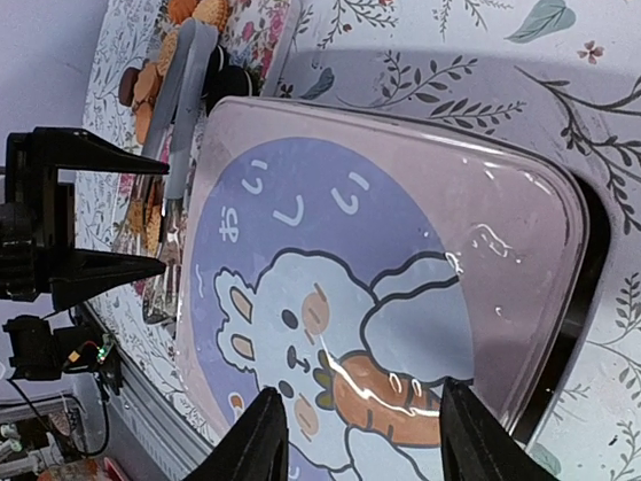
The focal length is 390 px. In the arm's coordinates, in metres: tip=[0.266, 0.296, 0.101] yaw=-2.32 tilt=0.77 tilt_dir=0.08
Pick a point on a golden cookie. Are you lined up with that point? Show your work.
Golden cookie: at (212, 10)
Where the gripper would land if it went straight down: (409, 373)
Gap right in the image ≈ -0.190 m
Gap up in the image ≈ 0.219 m
Image right, in the arm's axes = (cos(yaw), sin(yaw)) = (cos(-2.32), sin(-2.32)) = (-0.681, -0.732)
Image up, in the arm's axes = (-sin(yaw), cos(yaw)) = (0.732, -0.681)
Move = gap right × image right + gap up × image up = -0.190 × (-0.681, -0.732) + 0.219 × (0.732, -0.681) = (0.290, -0.010) m
Goal = tip + move = (0.266, 0.296) + (0.290, -0.010) = (0.556, 0.286) m
Length of the move = √(0.290² + (-0.010)²) = 0.290 m
Lined up (within 0.02 m)? 0.290 ≥ 0.02, so no
